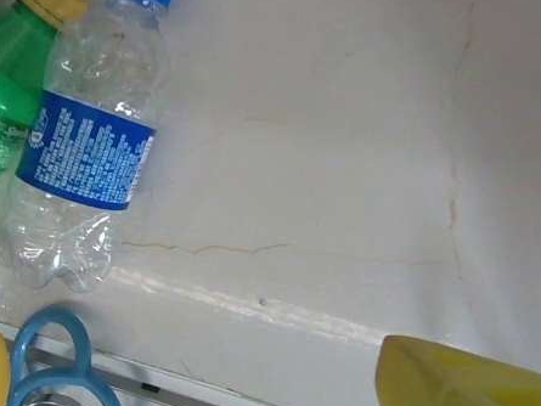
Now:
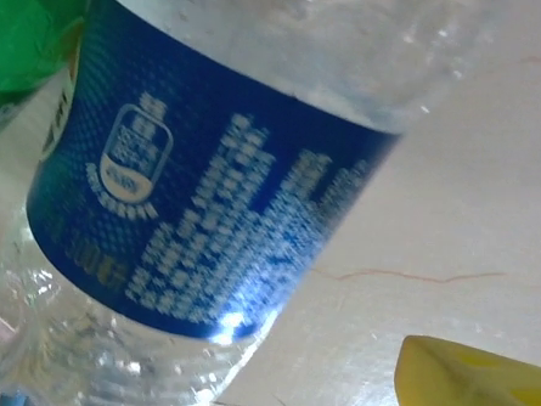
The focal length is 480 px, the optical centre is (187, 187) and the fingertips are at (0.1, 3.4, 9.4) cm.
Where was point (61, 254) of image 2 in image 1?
[30, 177]
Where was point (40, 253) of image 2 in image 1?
[21, 181]
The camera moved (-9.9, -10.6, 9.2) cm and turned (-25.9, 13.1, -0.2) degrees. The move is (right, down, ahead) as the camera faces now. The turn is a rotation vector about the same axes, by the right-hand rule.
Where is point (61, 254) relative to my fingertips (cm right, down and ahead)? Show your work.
Match in image 1: (30, 177)
Lens distortion: small
With the camera's turn undone = (30, 177) rotated by (25.9, -13.1, 0.2) degrees = (-137, -77)
Shift in y = -77 - 254 = -331 px
Pixels from centre = -77 - 187 = -264 px
Depth = (focal length * move down - pixels from centre * move ahead) / shift = (480 * (-10.6) - (-264) * 9.2) / (-331) = (-5088 - (-2428.8)) / (-331) = -2659.2 / (-331) = 8.0 cm
Right of the camera = (x - centre x) * depth / focal length = (61 - 187) * 8.0 / 480 = -2.1 cm
Down from the camera = (y - centre y) * depth / focal length = (254 - 187) * 8.0 / 480 = 1.1 cm
Offset = (right, down, depth) - fingertips = (-2.1, 1.1, 8.0) - (0.1, 3.4, 9.4) = (-2.2, -2.3, -1.4) cm
Would the fingertips close on that exact spot? no
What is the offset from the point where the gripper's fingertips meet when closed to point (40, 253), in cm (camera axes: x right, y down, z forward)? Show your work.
Match in image 1: (21, 181)
Lens distortion: small
With the camera's turn undone = (21, 181) rotated by (25.9, -13.1, 0.2) degrees = (-149, -72)
Shift in y = -72 - 253 = -325 px
Pixels from centre = -72 - 187 = -259 px
Depth = (focal length * move down - pixels from centre * move ahead) / shift = (480 * (-10.6) - (-259) * 9.2) / (-325) = (-5088 - (-2382.8)) / (-325) = -2705.2 / (-325) = 8.3 cm
Right of the camera = (x - centre x) * depth / focal length = (40 - 187) * 8.3 / 480 = -2.5 cm
Down from the camera = (y - centre y) * depth / focal length = (253 - 187) * 8.3 / 480 = 1.1 cm
Offset = (right, down, depth) - fingertips = (-2.5, 1.1, 8.3) - (0.1, 3.4, 9.4) = (-2.6, -2.3, -1.1) cm
Would the fingertips close on that exact spot? no
